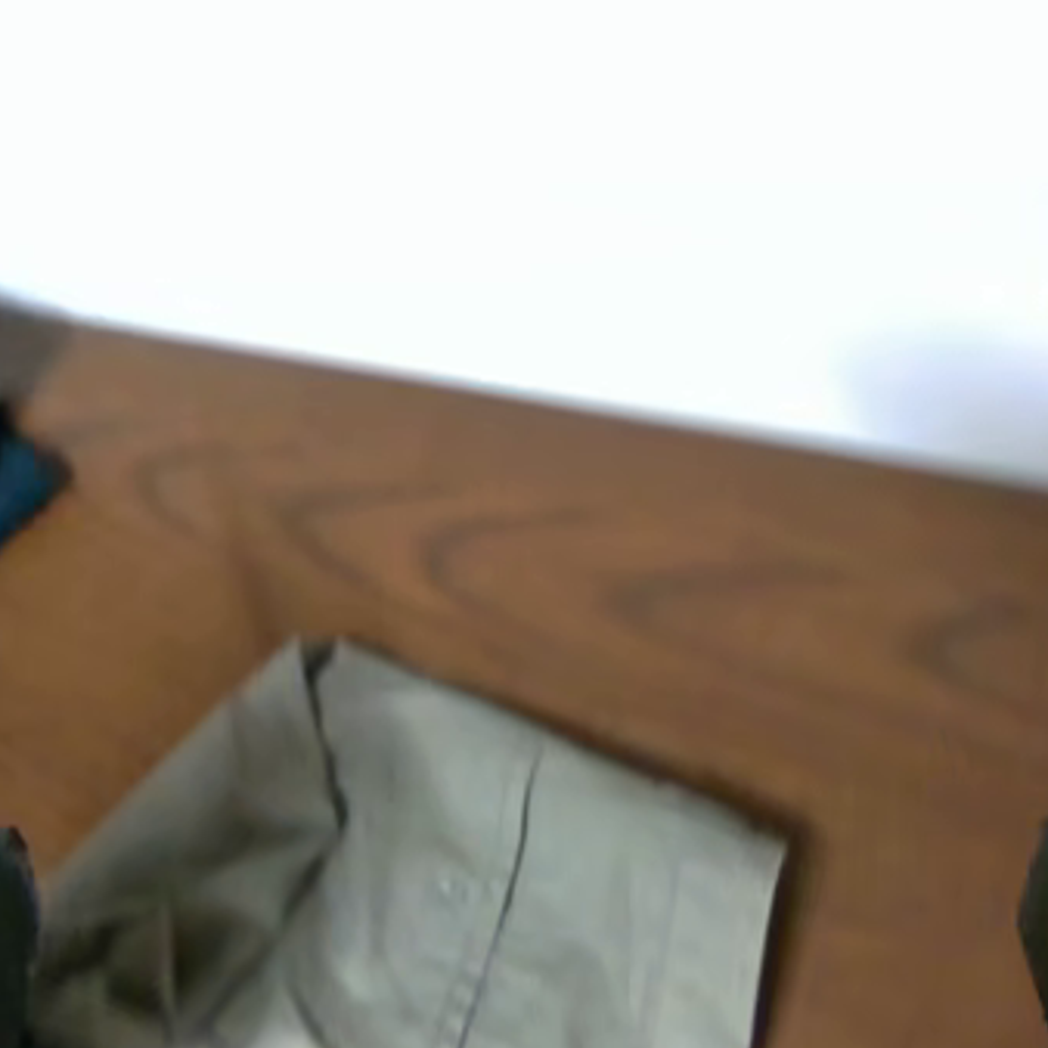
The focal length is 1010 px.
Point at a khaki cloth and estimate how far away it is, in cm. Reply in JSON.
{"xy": [389, 903], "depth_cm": 43.3}
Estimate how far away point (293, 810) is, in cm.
46.7
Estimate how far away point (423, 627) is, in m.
0.504
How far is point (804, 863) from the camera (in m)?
0.401
